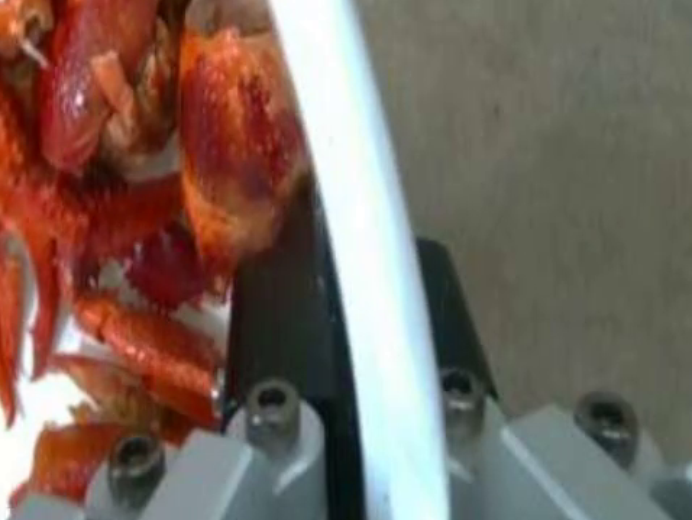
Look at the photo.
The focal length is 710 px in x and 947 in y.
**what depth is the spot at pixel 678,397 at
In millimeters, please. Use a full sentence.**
The camera sees the spot at pixel 678,397 at a depth of 769 millimeters.

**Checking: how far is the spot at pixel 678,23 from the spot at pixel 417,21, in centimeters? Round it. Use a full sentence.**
Measured in 3D, the distance from the spot at pixel 678,23 to the spot at pixel 417,21 is 24 centimeters.

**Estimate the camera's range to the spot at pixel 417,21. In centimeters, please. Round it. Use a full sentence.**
From the lens, the spot at pixel 417,21 is about 75 centimeters away.

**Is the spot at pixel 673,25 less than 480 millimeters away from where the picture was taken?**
no

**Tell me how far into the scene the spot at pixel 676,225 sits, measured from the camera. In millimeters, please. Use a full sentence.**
The spot at pixel 676,225 appears at a camera distance of 717 millimeters.

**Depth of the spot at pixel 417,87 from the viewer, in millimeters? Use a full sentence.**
Along the camera's viewing axis, the spot at pixel 417,87 is 770 millimeters out.

